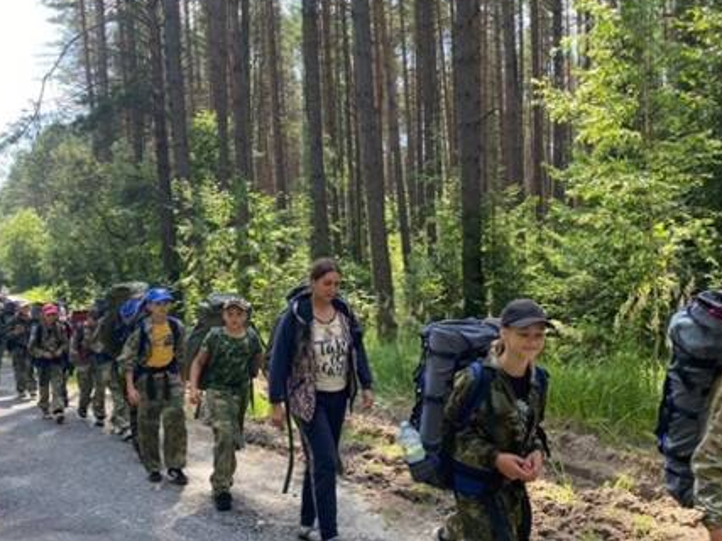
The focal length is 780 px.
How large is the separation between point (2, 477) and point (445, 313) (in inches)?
327

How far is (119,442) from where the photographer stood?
9898 millimetres

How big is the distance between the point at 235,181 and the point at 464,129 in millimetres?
5003

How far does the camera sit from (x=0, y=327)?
15.3 meters

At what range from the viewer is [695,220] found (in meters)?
9.04

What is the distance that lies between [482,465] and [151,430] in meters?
5.09

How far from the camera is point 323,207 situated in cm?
1526

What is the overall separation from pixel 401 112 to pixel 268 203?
83.2 feet

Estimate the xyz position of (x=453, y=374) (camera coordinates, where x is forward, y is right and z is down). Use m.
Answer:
(4.33, 0.52, 0.58)

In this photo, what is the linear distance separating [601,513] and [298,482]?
294 cm

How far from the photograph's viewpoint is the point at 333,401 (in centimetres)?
572

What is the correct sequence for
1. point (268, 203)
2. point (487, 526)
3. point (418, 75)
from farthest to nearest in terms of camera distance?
1. point (418, 75)
2. point (268, 203)
3. point (487, 526)

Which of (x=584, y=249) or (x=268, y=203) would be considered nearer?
(x=584, y=249)

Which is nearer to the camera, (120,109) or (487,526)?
(487,526)

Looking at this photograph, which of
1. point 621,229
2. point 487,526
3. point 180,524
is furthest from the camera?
point 621,229

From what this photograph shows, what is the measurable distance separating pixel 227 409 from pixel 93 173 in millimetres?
18032

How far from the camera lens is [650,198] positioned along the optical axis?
357 inches

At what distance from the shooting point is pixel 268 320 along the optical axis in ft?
44.4

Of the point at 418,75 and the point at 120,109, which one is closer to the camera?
the point at 120,109

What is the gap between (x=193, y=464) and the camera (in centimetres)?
854

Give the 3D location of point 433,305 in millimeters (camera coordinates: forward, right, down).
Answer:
(14795, 1385, 662)

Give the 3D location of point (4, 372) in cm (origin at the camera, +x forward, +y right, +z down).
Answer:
(1858, -834, 241)

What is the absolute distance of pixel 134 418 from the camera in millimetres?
8779
